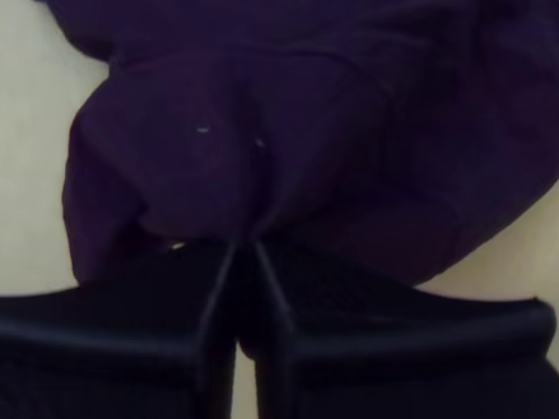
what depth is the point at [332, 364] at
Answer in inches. approx. 1.7 in
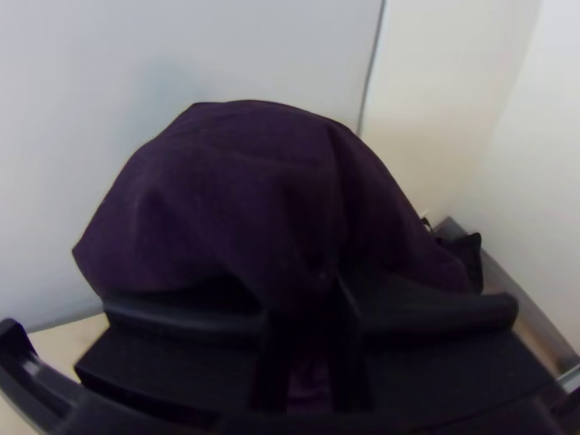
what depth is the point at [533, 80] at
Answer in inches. approx. 26.6 in
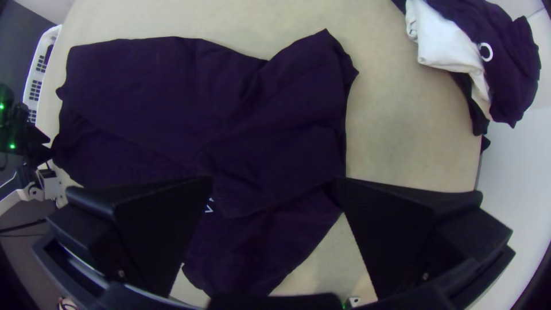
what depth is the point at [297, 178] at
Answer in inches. approx. 8.1 in
